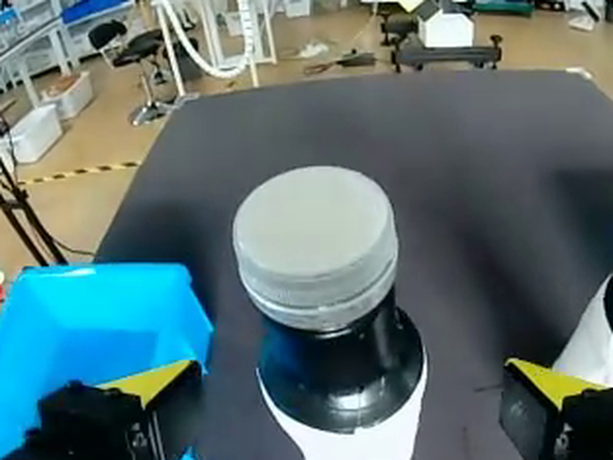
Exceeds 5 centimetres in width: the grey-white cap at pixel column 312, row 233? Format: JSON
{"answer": false}
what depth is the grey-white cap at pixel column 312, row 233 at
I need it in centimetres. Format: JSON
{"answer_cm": 9.1}
